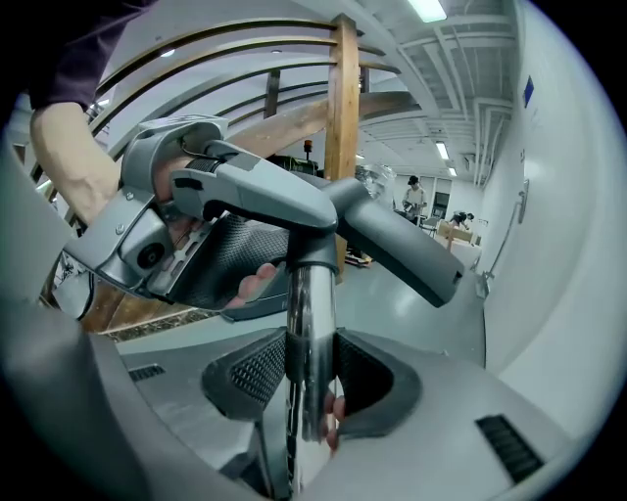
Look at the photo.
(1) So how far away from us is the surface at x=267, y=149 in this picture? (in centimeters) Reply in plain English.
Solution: Estimated at 70.3 cm.
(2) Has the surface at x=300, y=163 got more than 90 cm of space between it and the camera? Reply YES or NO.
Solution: YES
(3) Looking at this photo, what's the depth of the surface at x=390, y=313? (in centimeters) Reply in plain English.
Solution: The depth is 94.5 cm.
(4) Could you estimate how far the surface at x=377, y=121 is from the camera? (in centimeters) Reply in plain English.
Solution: Approximately 254.2 cm.
